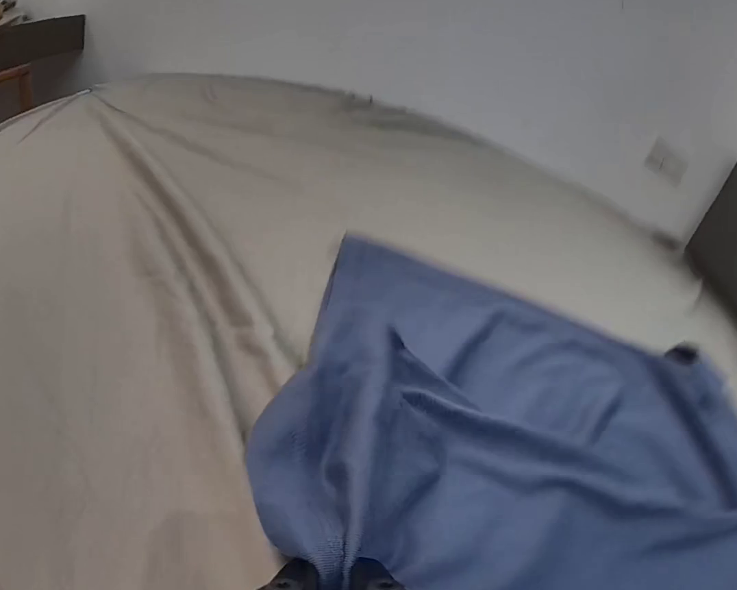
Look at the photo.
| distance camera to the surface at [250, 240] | 35.2 cm |
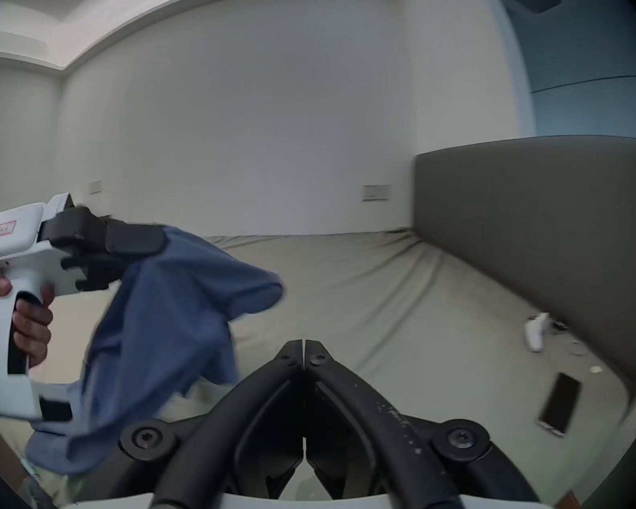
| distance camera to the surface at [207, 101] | 113.5 cm |
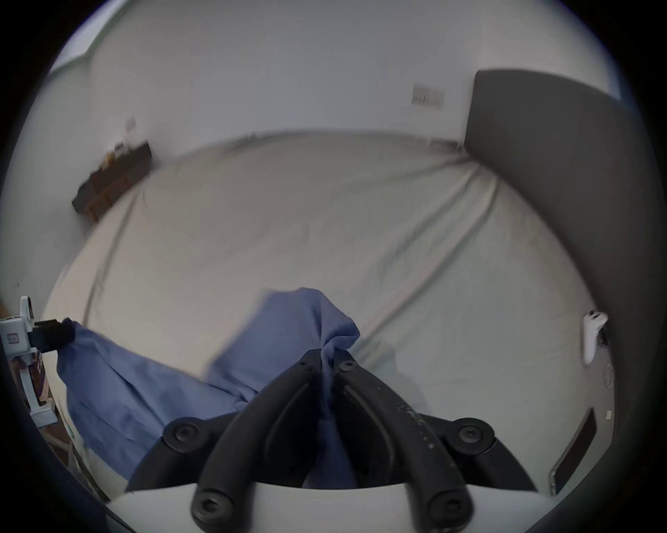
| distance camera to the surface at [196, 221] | 39.4 cm |
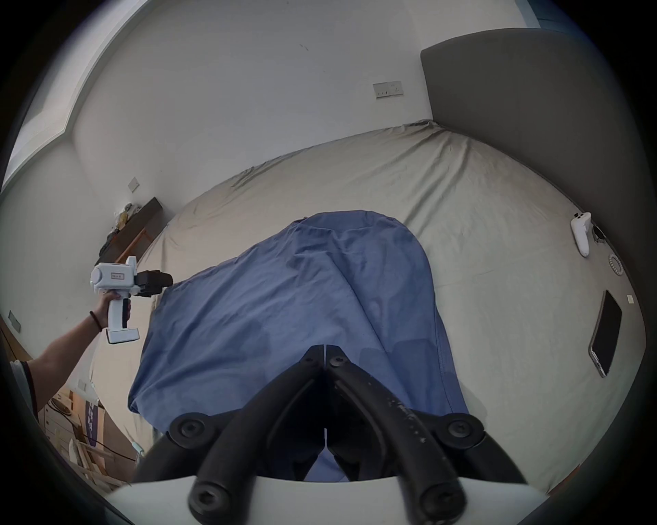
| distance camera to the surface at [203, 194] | 124.5 cm |
